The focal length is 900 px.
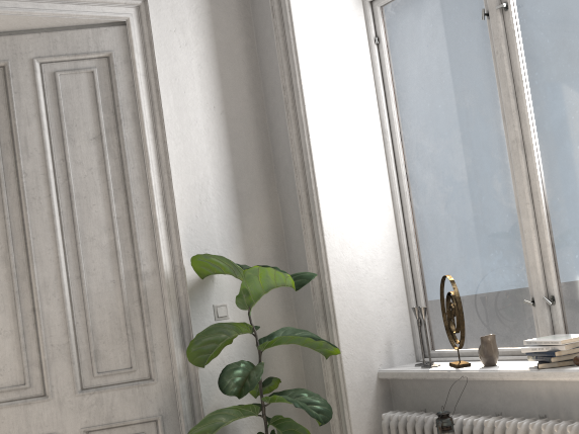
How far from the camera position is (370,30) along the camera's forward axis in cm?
472

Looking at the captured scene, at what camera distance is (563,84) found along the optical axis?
373 centimetres

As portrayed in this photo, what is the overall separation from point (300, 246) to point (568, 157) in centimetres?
146

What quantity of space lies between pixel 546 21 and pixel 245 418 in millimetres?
2338

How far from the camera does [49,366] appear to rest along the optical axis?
13.8 feet

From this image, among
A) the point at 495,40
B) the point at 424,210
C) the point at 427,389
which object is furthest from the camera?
the point at 424,210

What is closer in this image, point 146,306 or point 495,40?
point 495,40

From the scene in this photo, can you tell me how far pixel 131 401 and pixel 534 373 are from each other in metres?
1.88

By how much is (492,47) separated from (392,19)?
76 cm

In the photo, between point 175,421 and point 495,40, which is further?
point 175,421

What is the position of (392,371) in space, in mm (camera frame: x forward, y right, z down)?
(4359, 502, 757)

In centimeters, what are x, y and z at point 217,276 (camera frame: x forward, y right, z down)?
(448, -36, 30)

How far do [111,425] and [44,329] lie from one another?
1.81 ft

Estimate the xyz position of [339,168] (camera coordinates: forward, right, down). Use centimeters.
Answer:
(452, 25, -24)

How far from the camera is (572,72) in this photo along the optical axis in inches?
145

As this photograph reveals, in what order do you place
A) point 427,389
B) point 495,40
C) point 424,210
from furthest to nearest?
point 424,210 → point 427,389 → point 495,40

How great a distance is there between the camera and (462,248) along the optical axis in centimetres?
432

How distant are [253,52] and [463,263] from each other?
5.17 ft

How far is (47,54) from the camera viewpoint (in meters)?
4.36

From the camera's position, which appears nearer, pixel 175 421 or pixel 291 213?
pixel 175 421

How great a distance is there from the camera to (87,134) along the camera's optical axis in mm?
4371

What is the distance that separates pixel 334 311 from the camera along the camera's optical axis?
438cm

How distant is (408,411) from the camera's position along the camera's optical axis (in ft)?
14.4
